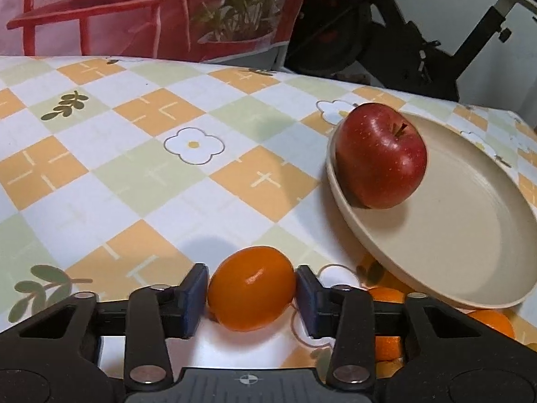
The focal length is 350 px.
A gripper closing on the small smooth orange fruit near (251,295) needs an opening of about 4.0 centimeters.
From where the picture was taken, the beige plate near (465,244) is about 21.9 centimeters away.
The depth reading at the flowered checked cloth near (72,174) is 20.7 centimeters.
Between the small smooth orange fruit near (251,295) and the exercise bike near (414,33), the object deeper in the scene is the exercise bike.
